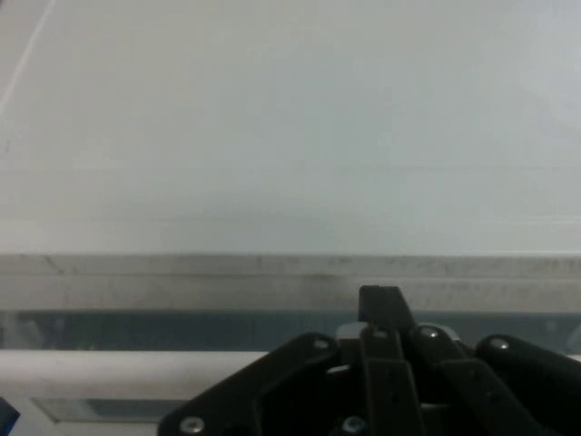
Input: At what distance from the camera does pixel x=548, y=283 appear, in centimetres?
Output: roughly 25.9 cm
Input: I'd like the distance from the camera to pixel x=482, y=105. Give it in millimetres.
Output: roughly 304 mm
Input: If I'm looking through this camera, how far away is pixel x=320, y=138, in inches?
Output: roughly 11.6 in
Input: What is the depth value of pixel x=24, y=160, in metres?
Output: roughly 0.294 m
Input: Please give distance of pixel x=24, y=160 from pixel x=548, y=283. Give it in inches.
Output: roughly 10.7 in
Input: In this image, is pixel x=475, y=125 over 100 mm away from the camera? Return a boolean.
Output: true
